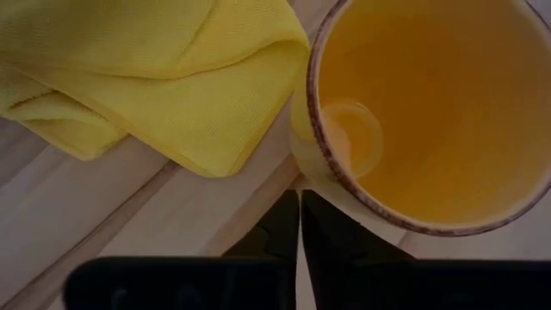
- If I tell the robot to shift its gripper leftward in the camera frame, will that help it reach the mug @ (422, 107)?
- no
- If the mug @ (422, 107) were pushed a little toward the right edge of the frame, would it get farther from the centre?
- yes
